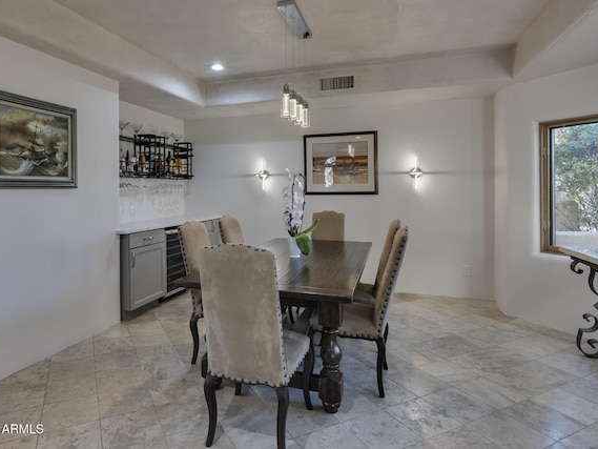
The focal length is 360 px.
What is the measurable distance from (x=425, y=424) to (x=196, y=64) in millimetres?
3876

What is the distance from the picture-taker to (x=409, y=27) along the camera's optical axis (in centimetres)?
308

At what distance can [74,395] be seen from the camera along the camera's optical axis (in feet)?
7.74

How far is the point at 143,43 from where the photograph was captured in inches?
133

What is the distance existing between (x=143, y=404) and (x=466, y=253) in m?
3.74

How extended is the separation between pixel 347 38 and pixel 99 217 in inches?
111

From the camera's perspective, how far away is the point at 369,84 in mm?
4011

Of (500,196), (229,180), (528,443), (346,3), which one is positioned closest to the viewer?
(528,443)

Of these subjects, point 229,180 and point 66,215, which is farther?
point 229,180

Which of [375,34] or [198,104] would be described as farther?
[198,104]

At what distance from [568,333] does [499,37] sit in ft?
9.09

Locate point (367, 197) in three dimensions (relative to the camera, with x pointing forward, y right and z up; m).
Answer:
(4.70, 0.89, 0.35)

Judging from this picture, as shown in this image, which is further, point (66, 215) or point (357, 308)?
point (66, 215)

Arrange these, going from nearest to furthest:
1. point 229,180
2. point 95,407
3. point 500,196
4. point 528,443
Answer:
point 528,443, point 95,407, point 500,196, point 229,180

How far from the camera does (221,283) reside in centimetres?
169

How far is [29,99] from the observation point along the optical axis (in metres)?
2.75

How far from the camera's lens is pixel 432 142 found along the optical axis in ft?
14.5

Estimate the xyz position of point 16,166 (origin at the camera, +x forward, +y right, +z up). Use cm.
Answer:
(266, -204, 42)

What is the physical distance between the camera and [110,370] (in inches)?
106

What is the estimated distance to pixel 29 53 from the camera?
2.76 metres

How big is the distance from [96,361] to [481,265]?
4093mm

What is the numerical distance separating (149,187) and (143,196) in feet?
0.51

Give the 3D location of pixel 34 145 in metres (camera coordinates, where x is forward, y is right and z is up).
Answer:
(2.80, -2.01, 0.60)
